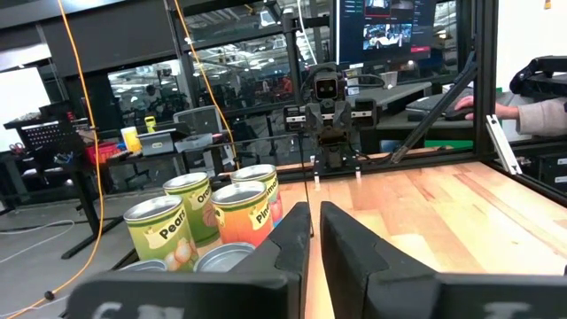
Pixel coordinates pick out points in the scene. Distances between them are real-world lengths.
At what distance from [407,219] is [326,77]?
0.31 meters

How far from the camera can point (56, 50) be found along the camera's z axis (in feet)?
9.61

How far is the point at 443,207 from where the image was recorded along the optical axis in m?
0.52

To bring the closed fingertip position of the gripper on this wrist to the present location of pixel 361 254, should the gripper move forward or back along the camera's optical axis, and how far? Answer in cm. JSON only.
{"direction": "back", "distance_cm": 4.4}

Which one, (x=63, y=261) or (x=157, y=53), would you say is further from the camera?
(x=157, y=53)

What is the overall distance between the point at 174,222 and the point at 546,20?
2.91 meters

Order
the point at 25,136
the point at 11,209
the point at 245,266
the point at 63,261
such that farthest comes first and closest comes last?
the point at 11,209 → the point at 63,261 → the point at 25,136 → the point at 245,266

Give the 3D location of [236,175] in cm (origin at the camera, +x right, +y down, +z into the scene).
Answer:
(-7.3, 1.8, 41.8)

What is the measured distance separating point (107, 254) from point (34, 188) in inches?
87.58

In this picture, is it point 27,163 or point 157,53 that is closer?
point 27,163

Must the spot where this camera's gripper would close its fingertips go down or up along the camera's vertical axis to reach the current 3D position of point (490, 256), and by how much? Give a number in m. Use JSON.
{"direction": "down", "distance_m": 0.104}

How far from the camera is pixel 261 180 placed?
391 mm

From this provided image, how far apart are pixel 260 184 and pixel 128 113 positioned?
3515 mm

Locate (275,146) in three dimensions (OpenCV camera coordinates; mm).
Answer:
(-137, -194, 3553)

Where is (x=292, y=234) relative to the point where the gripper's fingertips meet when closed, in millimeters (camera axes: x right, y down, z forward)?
(-8, 0, -33)

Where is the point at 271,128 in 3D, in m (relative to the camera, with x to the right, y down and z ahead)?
(-0.183, -0.428, 3.592)

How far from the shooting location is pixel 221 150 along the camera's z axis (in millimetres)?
2565

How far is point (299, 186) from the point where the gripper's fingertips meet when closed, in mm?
636

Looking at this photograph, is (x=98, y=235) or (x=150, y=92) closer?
(x=98, y=235)

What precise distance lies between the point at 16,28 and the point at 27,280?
2505 millimetres

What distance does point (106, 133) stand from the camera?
9.714 feet

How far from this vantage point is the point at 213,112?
281.5cm

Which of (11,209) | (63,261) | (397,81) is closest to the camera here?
(397,81)

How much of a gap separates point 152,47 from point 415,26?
271.2 centimetres

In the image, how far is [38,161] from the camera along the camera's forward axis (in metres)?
2.11

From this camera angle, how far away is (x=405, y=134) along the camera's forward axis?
0.97m

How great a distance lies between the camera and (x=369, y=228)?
0.49 m
